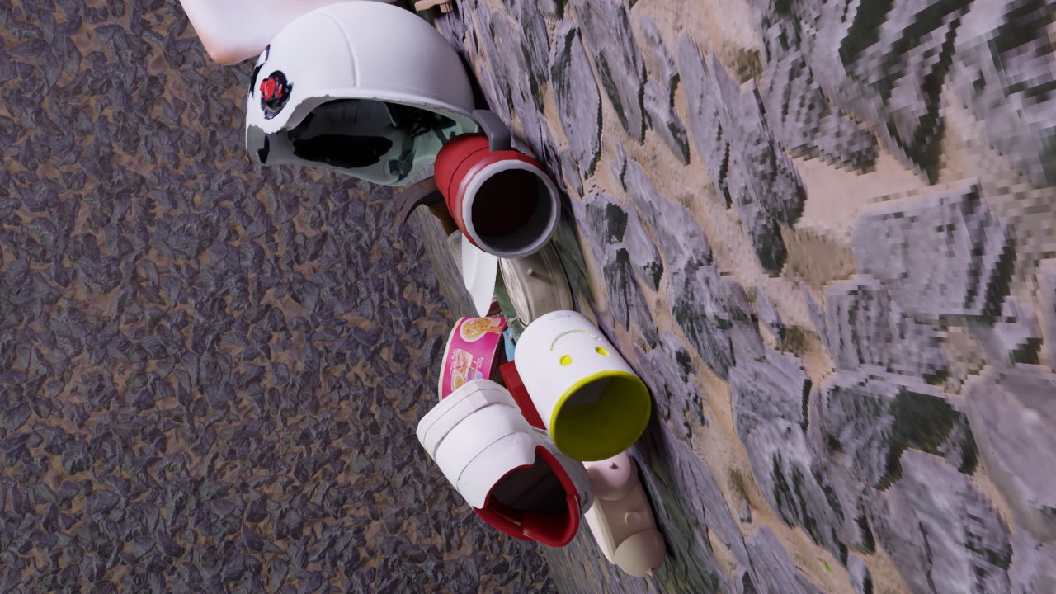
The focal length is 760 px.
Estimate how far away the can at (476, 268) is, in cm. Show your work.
Edges: (455, 231), (487, 314)
Real size across the line of sight ≈ 13.7 cm
Size in pixels = √((487 - 455)² + (314 - 231)²) = 89 px
Distance = focal length · real size / size in pixels = 760 · 13.7 / 89 = 117.0 cm
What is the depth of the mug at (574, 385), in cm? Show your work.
Edges: (530, 323), (625, 450)
Real size across the line of sight ≈ 12.9 cm
Size in pixels = √((625 - 530)² + (450 - 323)²) = 159 px
Distance = focal length · real size / size in pixels = 760 · 12.9 / 159 = 61.7 cm
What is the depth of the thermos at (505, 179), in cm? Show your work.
Edges: (449, 140), (542, 247)
Real size across the line of sight ≈ 12.6 cm
Size in pixels = √((542 - 449)² + (247 - 140)²) = 142 px
Distance = focal length · real size / size in pixels = 760 · 12.6 / 142 = 67.4 cm
